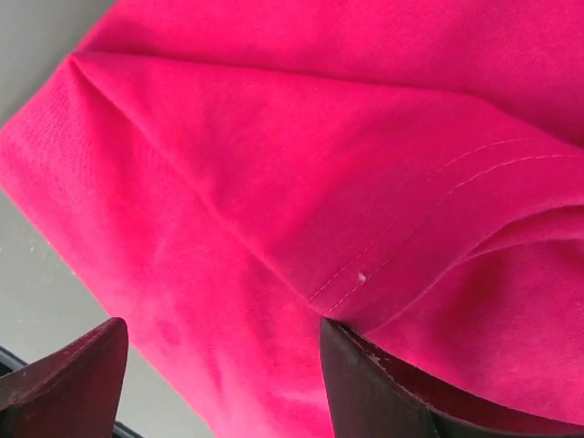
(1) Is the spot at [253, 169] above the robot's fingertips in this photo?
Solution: Yes.
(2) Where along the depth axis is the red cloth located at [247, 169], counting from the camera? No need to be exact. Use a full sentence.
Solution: The image puts the red cloth at a depth of 13 centimetres.
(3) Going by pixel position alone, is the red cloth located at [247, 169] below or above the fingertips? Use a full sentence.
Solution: In the photo, the red cloth located at [247, 169] is above the fingertips.
